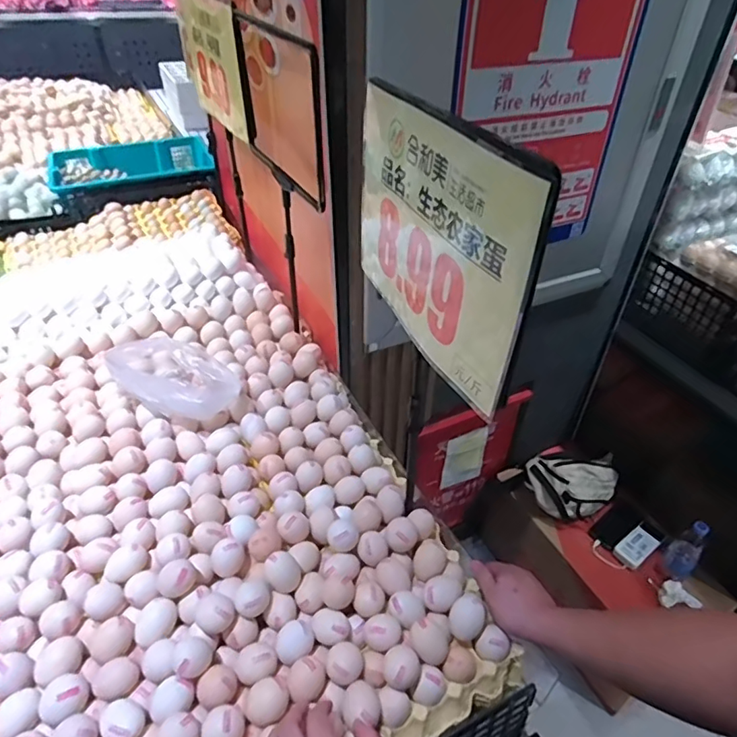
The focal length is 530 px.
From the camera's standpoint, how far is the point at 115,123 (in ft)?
7.813

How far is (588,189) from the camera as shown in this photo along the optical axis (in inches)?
41.08

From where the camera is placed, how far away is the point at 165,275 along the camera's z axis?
1.186 metres

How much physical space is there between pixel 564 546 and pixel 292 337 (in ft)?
3.169

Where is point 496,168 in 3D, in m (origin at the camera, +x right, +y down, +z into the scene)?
(0.091, -0.141, 0.376)

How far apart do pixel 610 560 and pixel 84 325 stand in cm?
141.1

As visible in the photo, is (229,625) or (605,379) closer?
(229,625)

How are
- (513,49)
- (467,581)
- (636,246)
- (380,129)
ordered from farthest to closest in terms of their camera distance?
(636,246) > (513,49) > (467,581) > (380,129)

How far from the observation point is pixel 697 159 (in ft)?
3.749

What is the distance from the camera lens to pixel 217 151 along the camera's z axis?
1428 millimetres

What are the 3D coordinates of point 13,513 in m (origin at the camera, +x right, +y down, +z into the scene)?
(-0.501, 0.205, 0.759)

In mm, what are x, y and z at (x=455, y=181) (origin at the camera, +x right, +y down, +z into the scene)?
(71, -152, 431)

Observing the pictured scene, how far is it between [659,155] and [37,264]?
4.988ft

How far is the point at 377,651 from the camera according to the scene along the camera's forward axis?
24.74 inches

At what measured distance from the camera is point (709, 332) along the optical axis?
118.1cm

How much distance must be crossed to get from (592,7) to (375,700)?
40.32 inches

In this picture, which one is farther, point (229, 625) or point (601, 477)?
point (601, 477)

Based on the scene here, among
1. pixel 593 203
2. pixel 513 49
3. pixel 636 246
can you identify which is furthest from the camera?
pixel 636 246

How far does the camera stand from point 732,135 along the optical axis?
1.261m

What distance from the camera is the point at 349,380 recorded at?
1060 millimetres

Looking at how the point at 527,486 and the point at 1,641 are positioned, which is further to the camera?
the point at 527,486

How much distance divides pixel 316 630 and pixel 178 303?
79.1cm

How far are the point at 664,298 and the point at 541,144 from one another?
0.571 meters
